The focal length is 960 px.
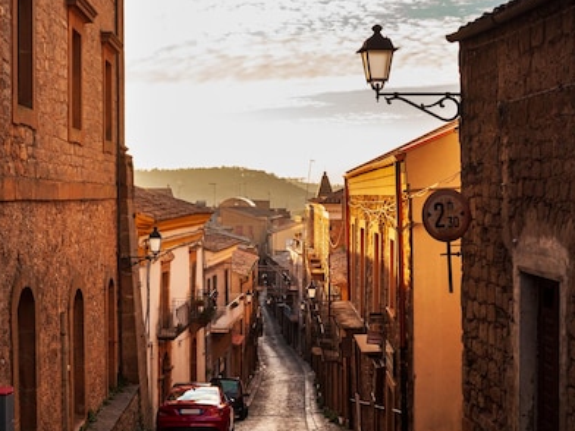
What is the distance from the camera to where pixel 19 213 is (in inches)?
431

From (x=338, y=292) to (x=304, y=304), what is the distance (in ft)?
69.3

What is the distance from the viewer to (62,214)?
1321 centimetres

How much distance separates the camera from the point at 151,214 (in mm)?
20856

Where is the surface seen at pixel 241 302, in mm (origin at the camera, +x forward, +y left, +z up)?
(43927, 2118, -3997)

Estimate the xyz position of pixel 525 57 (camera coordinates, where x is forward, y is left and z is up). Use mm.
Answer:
(7604, -1862, 1232)

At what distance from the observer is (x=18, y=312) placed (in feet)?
37.7

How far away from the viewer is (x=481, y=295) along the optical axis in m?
8.93

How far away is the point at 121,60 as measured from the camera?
61.0 feet

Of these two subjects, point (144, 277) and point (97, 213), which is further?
point (144, 277)

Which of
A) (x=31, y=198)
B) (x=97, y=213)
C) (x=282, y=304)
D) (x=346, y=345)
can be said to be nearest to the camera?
(x=31, y=198)

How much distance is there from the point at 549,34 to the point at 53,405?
8.32 meters

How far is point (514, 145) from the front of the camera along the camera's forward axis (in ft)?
25.9

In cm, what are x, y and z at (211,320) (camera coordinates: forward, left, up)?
(3304, 261, -362)

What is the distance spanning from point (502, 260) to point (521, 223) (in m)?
0.64

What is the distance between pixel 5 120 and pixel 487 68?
204 inches

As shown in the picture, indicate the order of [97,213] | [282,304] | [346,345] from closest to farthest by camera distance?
1. [97,213]
2. [346,345]
3. [282,304]

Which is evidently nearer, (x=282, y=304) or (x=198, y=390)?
(x=198, y=390)

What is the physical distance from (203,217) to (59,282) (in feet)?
49.8

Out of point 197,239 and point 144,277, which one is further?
point 197,239

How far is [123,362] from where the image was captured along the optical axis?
18195 mm

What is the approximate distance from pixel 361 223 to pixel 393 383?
6431 mm

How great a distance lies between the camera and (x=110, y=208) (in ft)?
56.7
